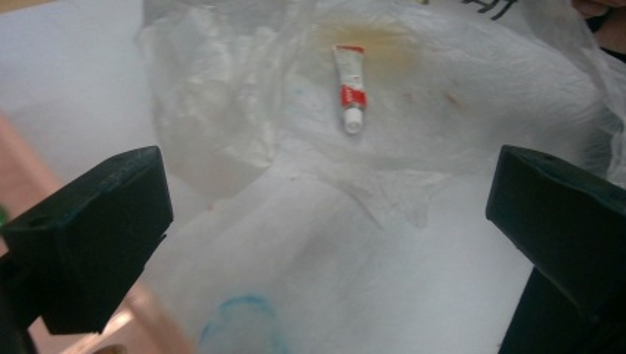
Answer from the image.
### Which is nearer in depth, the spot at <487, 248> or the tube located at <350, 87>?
The spot at <487, 248>.

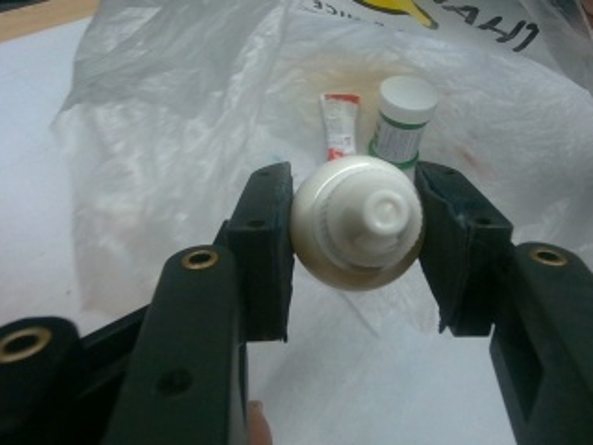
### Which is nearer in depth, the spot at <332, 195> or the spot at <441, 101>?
The spot at <332, 195>.

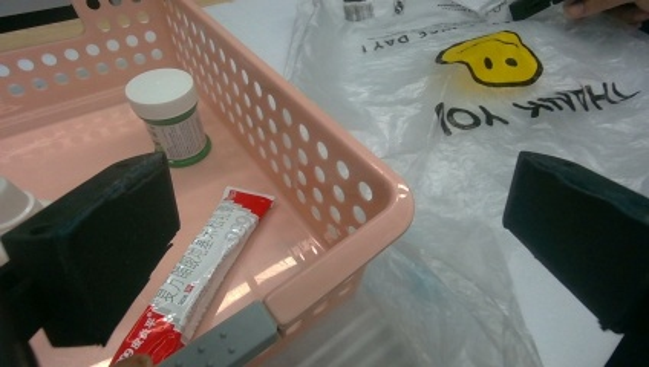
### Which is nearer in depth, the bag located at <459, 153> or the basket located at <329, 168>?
The basket.

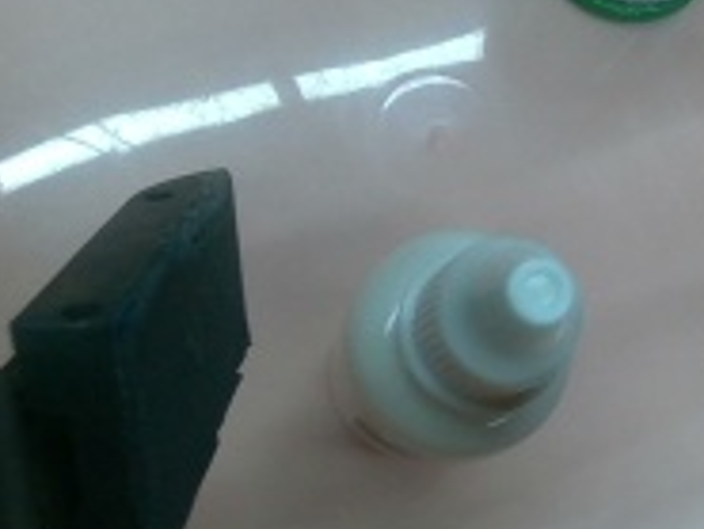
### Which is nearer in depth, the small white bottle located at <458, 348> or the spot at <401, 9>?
The small white bottle located at <458, 348>.

